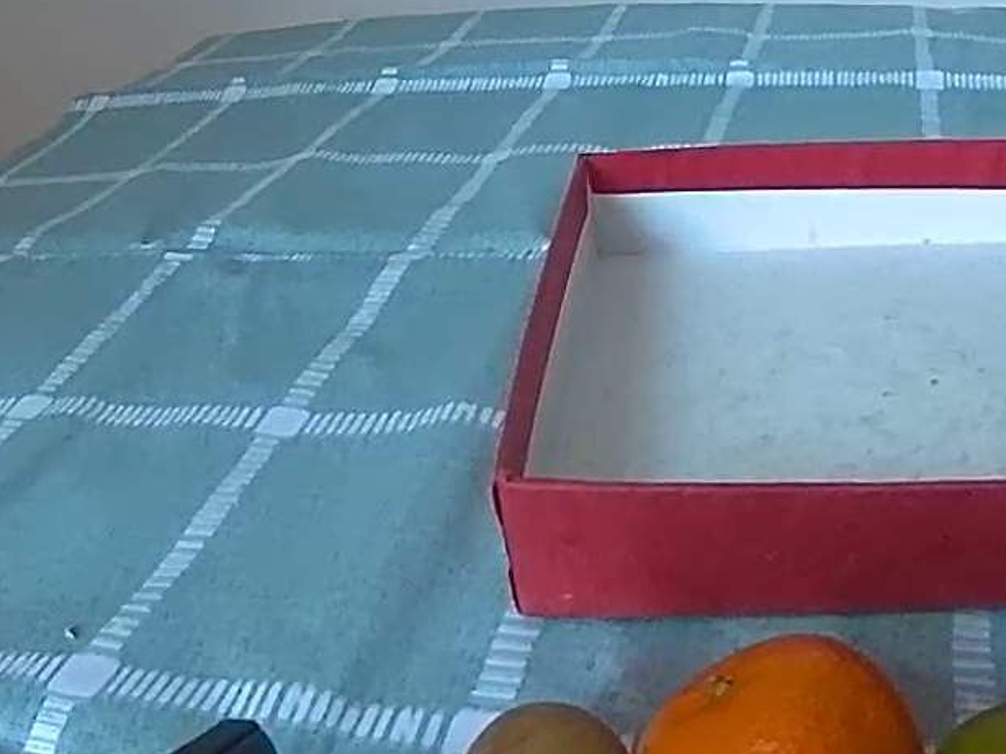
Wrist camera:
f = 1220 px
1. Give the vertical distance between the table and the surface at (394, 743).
~0 millimetres
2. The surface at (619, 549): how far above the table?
~19 millimetres
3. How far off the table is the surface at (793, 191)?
~20 millimetres
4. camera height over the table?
~160 millimetres
